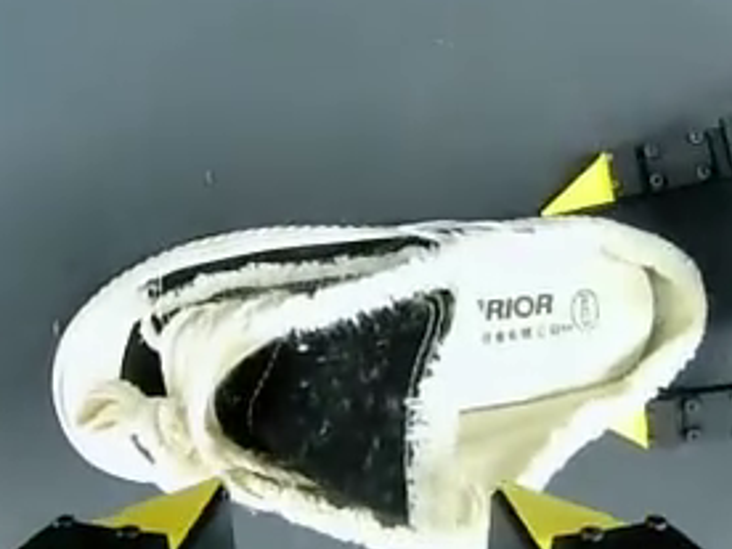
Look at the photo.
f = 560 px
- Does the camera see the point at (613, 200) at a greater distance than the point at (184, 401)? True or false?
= True.
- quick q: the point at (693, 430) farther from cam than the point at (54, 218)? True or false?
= False.
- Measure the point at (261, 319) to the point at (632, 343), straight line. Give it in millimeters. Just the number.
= 147
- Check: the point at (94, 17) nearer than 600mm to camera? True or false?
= True.
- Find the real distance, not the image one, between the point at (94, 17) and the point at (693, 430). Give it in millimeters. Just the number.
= 327
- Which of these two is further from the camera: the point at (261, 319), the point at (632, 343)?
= point at (632, 343)
